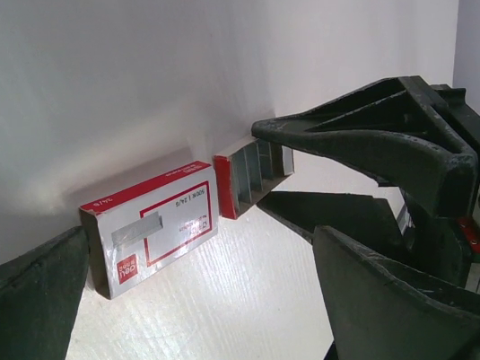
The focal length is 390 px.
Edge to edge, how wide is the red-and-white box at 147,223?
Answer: 3.9 cm
